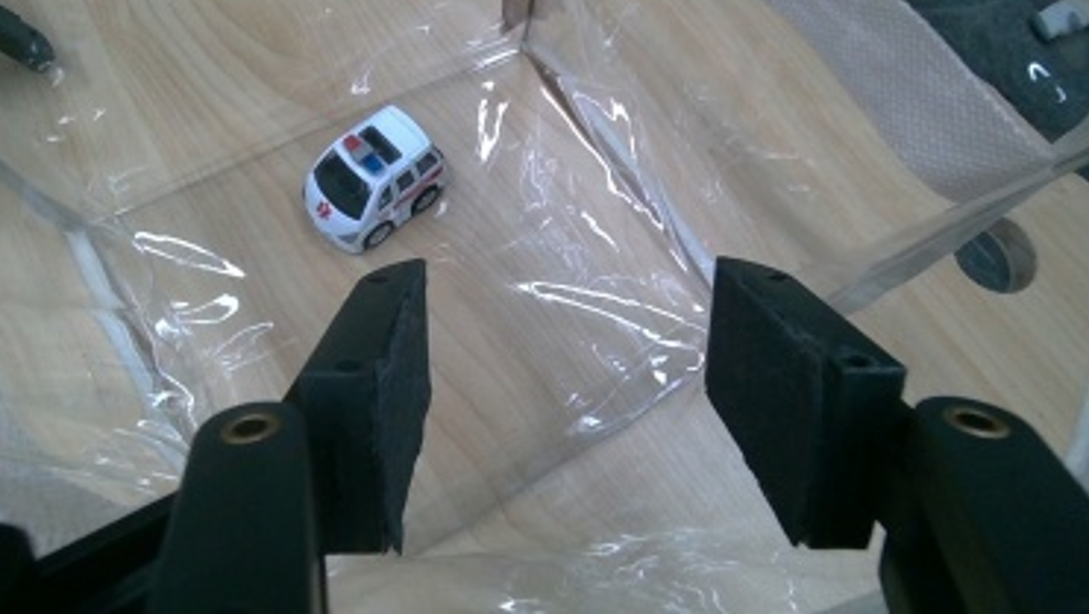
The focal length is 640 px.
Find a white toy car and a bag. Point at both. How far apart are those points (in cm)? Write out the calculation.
White toy car: pixel (377, 177), depth ~ 26.3 cm
Bag: pixel (802, 71), depth ~ 35.8 cm
Difference across the image ~ 23.0 cm
Depth difference = 35.8 - 26.3 = 9.5 cm
Straight-line distance = sqrt(difference across the image**2 + depth difference**2) = sqrt(23.0**2 + 9.5**2) = 24.9 cm
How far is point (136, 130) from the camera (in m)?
0.303
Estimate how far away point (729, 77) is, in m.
0.351
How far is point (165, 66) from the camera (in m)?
0.318
